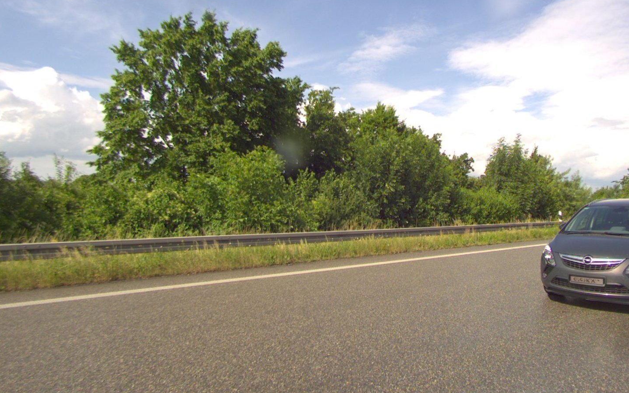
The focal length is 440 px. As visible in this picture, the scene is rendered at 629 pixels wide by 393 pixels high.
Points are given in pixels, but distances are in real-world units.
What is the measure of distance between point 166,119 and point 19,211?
9.10m

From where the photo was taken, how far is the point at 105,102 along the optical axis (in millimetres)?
19759

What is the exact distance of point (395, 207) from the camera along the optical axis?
745 inches

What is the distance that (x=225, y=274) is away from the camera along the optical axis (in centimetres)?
946

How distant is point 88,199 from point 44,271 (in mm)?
5445

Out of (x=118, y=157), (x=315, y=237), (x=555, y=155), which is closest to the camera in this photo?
(x=315, y=237)

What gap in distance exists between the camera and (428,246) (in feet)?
49.1

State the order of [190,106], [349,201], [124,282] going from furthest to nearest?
[190,106], [349,201], [124,282]

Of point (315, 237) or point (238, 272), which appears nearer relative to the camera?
point (238, 272)

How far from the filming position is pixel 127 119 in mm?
19123

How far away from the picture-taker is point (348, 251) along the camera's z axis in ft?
42.3

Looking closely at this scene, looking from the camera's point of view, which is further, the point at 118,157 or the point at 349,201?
the point at 118,157

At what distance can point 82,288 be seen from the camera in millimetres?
8024

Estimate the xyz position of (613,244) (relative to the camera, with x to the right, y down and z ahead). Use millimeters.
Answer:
(4329, 662, 6071)

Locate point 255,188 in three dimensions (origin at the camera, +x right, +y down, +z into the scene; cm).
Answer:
(-202, -27, 1519)

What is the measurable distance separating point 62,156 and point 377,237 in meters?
10.8

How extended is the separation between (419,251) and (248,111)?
11595 mm

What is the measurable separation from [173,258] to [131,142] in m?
12.3

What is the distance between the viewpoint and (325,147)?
22134mm

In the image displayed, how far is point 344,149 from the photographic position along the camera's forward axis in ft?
79.2

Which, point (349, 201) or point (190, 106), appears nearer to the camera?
point (349, 201)

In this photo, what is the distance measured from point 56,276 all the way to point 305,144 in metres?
14.0

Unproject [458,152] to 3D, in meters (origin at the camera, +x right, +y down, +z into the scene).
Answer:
(12.99, -3.82, 38.67)
